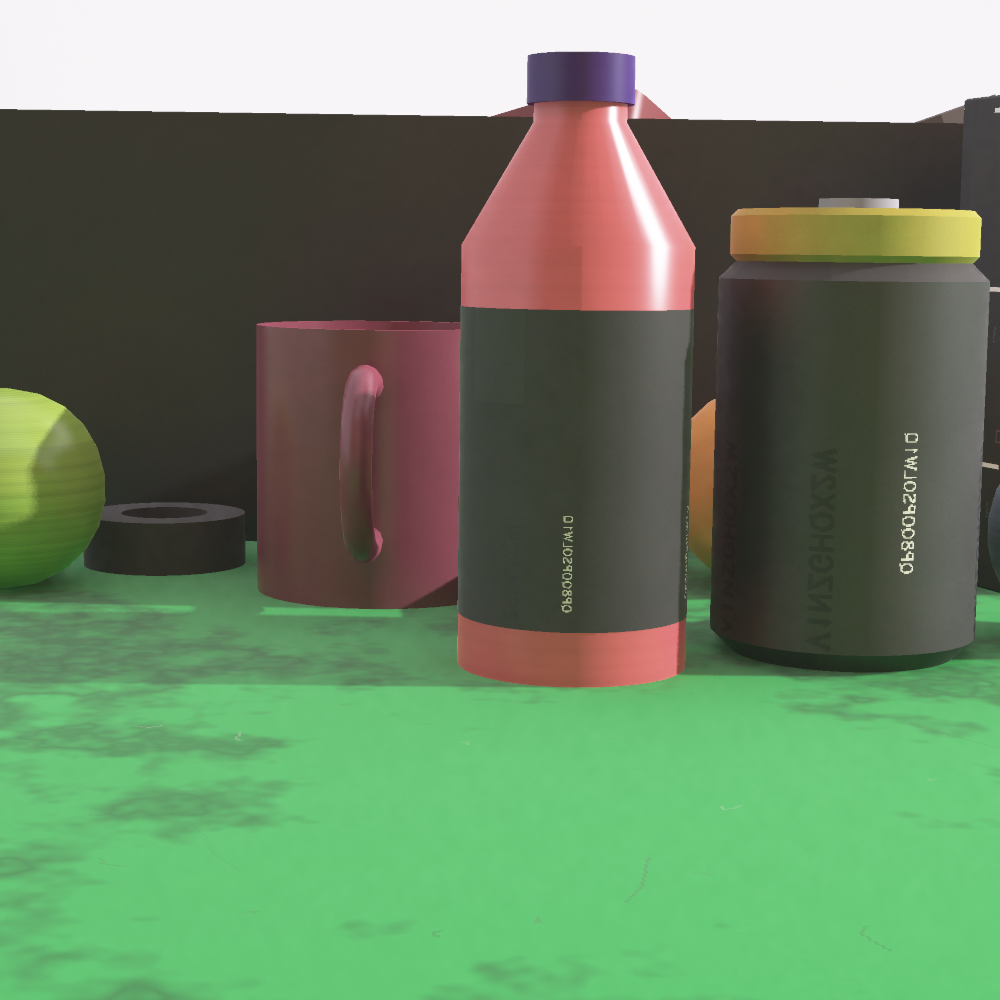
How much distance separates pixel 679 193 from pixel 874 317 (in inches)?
10.11

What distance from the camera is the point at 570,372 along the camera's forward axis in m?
0.53

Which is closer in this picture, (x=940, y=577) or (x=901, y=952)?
(x=901, y=952)

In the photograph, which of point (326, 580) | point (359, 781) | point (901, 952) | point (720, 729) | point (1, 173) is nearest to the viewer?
point (901, 952)

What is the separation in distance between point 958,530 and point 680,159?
0.27 metres

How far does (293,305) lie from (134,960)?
1.588 ft

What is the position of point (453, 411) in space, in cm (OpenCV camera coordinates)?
(-1.5, -2.9, 64.9)

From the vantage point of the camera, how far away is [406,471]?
25.36 inches

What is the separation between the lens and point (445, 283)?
2.579ft

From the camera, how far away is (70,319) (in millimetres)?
782

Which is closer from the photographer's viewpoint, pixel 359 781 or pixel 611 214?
pixel 359 781

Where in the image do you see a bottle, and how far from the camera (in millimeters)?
(575,399), 525 millimeters

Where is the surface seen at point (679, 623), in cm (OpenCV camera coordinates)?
(5.0, 3.5, 55.2)

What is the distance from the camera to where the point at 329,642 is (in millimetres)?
593

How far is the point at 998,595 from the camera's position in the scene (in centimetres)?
69.0

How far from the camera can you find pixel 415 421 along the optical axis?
0.64m

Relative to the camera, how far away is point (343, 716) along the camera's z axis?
1.637 feet

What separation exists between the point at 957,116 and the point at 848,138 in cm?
22.3
